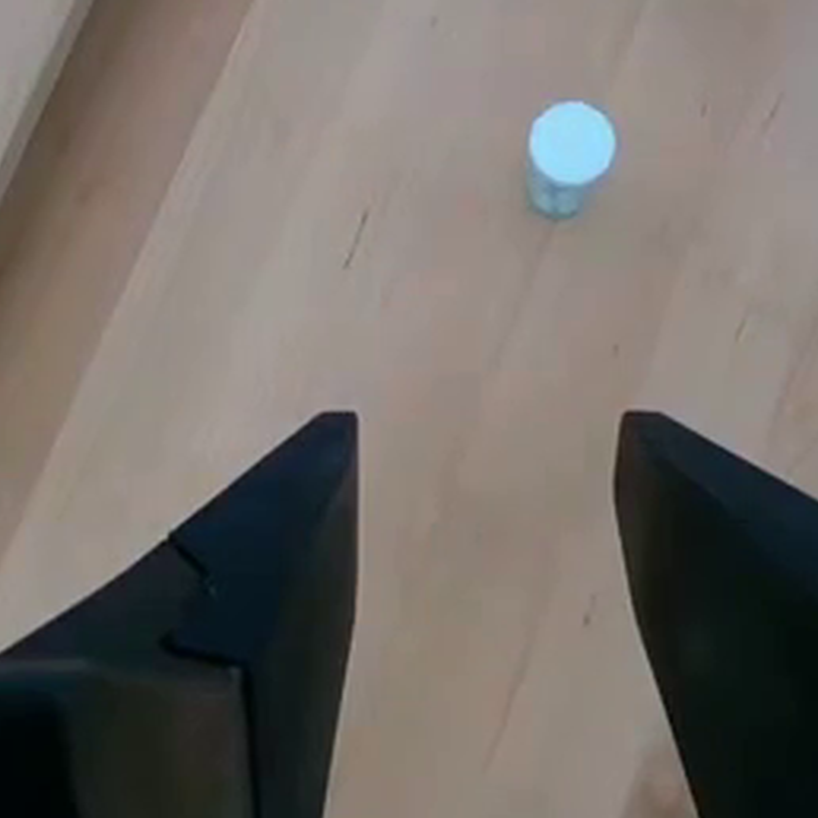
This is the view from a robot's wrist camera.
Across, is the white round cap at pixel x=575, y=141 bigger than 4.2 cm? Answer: no
